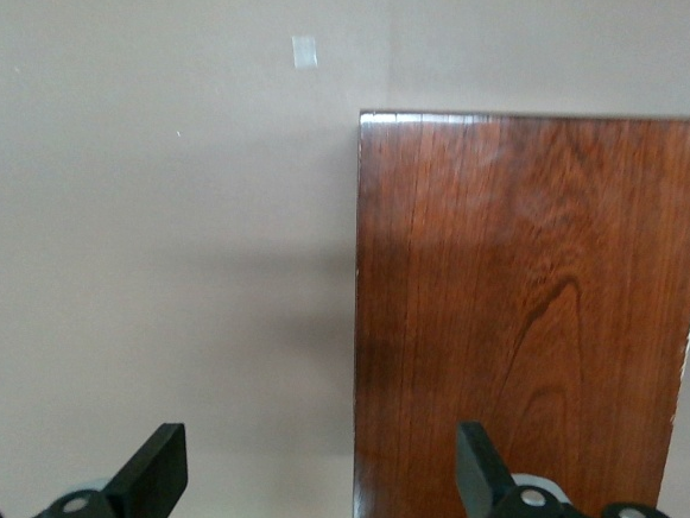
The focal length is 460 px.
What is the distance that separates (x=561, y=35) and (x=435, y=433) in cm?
42.9

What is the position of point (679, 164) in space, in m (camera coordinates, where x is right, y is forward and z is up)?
(0.234, 0.316, 0.066)

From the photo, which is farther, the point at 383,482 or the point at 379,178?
the point at 383,482

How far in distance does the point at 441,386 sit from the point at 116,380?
1.432 feet

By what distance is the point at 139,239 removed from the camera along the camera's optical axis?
54.4 centimetres

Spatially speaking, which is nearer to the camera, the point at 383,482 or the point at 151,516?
the point at 151,516

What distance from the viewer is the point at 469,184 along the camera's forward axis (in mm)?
319

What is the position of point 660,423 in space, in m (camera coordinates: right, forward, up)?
(0.253, 0.362, -0.132)

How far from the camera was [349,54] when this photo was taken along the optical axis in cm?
49.4

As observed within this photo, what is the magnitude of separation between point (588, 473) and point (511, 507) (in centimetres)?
34.1

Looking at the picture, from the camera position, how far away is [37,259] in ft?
1.810

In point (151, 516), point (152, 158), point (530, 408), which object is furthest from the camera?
point (152, 158)

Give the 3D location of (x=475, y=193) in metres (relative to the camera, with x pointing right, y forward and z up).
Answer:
(0.091, 0.320, 0.046)

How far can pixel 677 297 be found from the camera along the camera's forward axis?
338mm

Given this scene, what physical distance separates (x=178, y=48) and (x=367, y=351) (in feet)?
1.263

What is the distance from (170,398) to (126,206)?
24.9 cm

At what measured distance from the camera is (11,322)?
570mm

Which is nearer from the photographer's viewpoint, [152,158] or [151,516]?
[151,516]

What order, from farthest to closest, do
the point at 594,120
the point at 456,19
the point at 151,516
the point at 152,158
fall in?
the point at 152,158 > the point at 456,19 > the point at 594,120 > the point at 151,516

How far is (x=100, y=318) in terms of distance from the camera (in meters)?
0.568

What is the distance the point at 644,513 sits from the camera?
94 millimetres

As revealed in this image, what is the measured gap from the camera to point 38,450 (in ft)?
2.007

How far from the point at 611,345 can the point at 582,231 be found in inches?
3.71
